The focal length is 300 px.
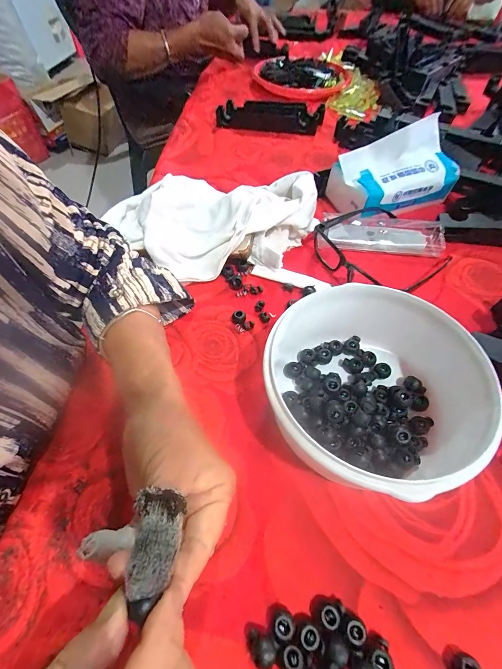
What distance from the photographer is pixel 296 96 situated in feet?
2.281

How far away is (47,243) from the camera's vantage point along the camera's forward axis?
0.219m

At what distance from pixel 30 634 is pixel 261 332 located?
283 millimetres

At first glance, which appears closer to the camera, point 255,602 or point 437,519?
point 255,602

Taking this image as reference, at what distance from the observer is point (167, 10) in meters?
0.723

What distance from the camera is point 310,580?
205mm

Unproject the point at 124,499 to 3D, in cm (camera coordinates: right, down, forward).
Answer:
(-10.2, 13.4, 23.8)

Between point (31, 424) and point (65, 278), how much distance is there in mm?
119

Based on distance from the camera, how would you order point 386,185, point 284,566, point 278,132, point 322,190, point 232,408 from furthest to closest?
point 278,132 → point 322,190 → point 386,185 → point 232,408 → point 284,566

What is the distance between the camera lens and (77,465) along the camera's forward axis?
241 millimetres

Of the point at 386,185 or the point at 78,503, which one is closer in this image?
the point at 78,503

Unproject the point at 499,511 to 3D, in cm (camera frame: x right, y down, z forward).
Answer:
(19.5, 13.9, 23.2)

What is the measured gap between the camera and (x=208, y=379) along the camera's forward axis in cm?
29.5

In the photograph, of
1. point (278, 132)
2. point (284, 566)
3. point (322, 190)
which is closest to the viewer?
point (284, 566)

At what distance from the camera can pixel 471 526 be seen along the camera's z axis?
0.225 metres

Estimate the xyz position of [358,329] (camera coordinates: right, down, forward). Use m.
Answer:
(0.108, -0.004, 0.302)

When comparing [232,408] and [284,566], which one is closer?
[284,566]

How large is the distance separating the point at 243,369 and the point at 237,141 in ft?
1.691

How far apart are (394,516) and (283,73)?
958 millimetres

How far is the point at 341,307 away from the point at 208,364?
0.141 m

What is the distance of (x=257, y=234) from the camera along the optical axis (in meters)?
0.381

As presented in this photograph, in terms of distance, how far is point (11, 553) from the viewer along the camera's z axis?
19.8cm

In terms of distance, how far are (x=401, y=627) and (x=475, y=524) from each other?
93 mm
